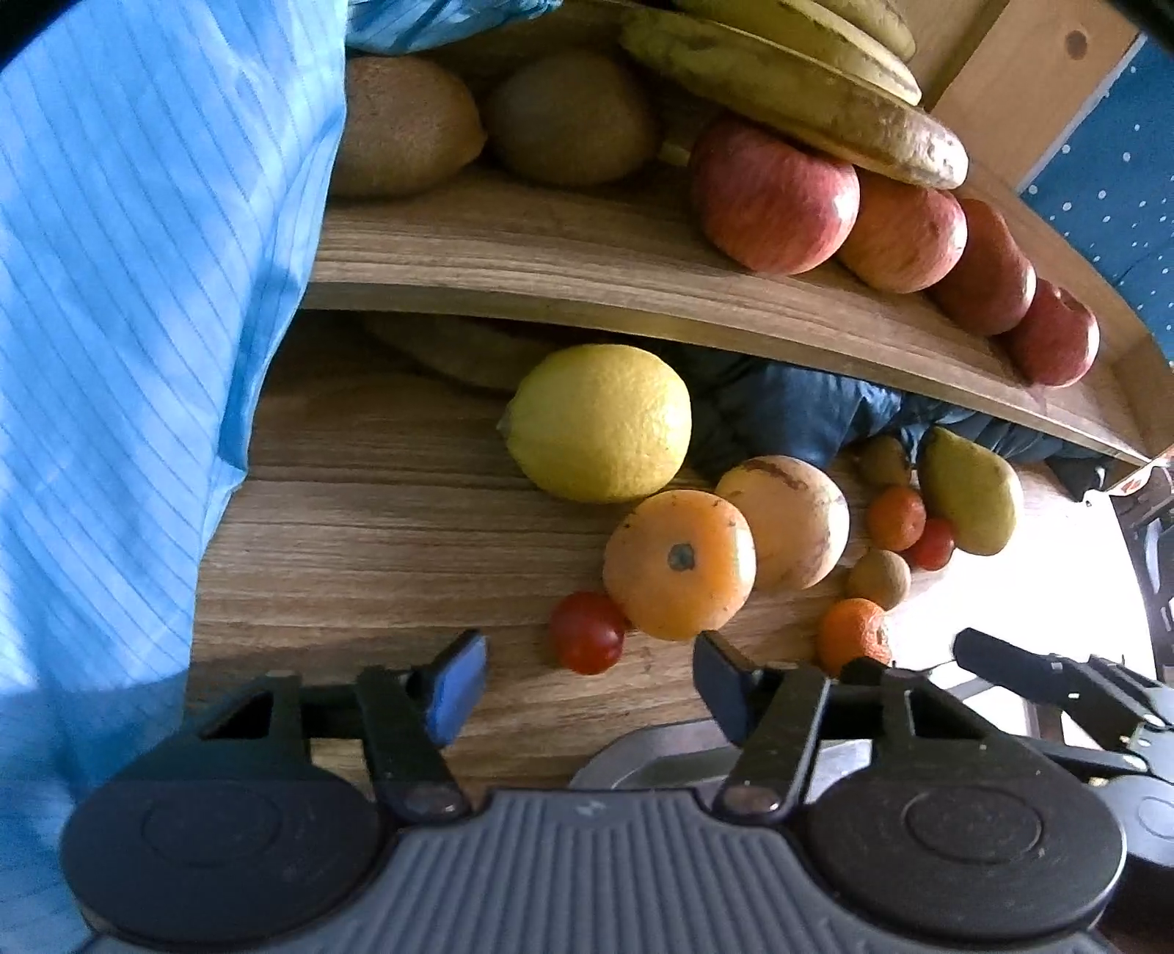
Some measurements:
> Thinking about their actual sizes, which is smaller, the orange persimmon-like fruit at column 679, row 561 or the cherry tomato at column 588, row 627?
the cherry tomato
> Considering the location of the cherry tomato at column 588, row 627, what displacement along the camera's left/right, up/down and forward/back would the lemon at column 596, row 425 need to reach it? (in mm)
2 mm left, 61 mm down, 0 mm back
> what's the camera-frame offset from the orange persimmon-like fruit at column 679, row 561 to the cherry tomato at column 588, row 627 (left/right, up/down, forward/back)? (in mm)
27 mm left, 20 mm down, 1 mm forward
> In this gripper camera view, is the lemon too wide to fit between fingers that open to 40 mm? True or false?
true
